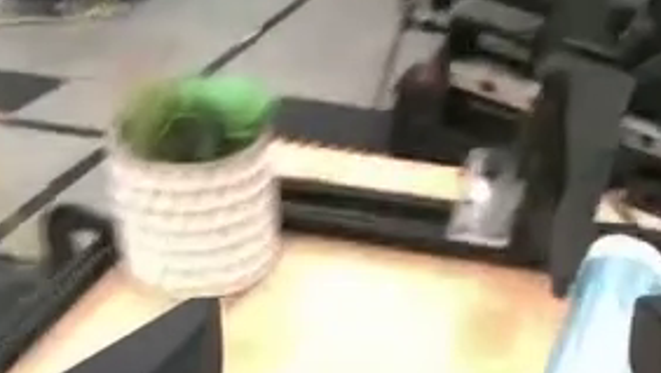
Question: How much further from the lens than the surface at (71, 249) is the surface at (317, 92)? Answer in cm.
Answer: 263.1

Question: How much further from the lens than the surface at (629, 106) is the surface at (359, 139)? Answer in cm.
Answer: 263.7

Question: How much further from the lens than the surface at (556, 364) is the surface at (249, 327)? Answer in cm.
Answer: 39.7

